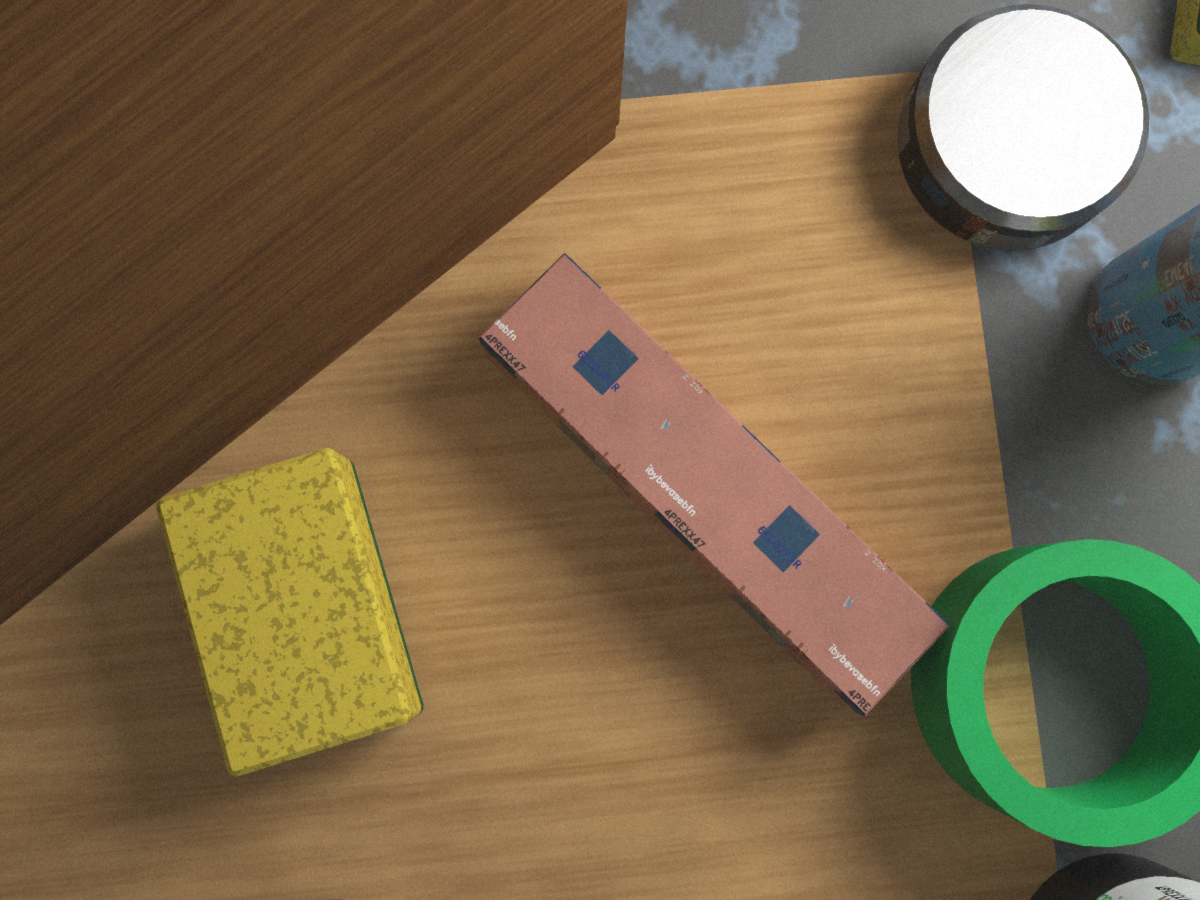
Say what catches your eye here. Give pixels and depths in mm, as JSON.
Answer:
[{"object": "can", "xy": [1022, 127], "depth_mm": 465}, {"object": "box", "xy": [712, 486], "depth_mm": 445}]

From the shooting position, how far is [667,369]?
0.450 metres

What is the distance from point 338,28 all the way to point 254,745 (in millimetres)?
250

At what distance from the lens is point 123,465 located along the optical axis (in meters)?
0.422

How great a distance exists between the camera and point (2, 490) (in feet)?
1.209

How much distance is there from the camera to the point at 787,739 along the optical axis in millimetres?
474

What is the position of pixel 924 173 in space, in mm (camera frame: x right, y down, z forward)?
(118, -101, 473)

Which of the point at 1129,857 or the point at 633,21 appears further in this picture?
the point at 633,21

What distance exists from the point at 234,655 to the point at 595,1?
24.1cm

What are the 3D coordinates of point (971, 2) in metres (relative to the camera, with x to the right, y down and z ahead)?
(0.145, -0.175, 0.507)

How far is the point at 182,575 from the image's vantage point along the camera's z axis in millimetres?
439

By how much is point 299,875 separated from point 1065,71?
1.308ft

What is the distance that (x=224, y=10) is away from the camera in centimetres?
24.6

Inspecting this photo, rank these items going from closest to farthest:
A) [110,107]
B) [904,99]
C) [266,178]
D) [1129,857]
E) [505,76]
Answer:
[110,107], [266,178], [505,76], [1129,857], [904,99]

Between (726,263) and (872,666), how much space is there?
160mm

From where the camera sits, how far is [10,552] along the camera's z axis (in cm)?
41.7

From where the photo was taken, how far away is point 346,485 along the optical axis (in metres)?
0.449

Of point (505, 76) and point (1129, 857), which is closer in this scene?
point (505, 76)
